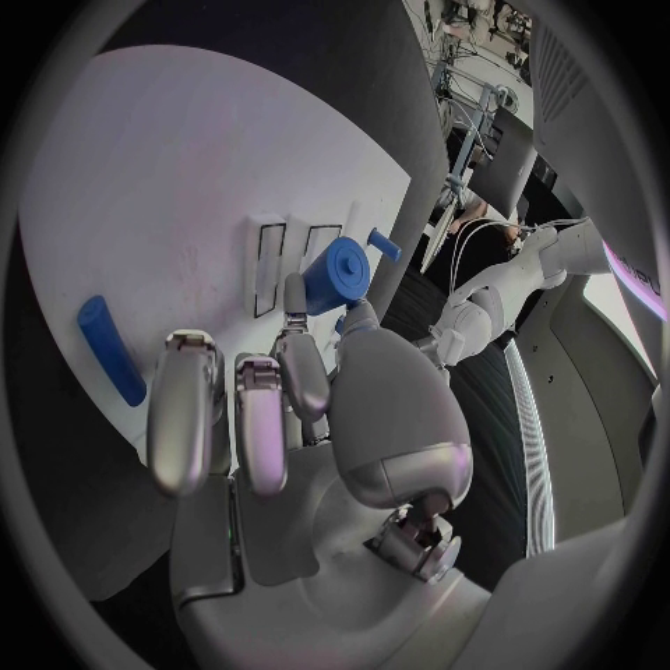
Comparing the spot at pixel column 224, row 261 with the spot at pixel column 430, row 298, the nearer to the camera is the spot at pixel column 224, row 261.
The spot at pixel column 351, row 218 lies at roughly eighteen centimetres from the camera.
With the spot at pixel column 240, row 307 set to zero depth, the spot at pixel column 480, row 422 sits at ninety-seven centimetres.
Comparing the spot at pixel column 186, row 237 with the spot at pixel column 374, row 222, the nearer to the camera is the spot at pixel column 186, row 237.
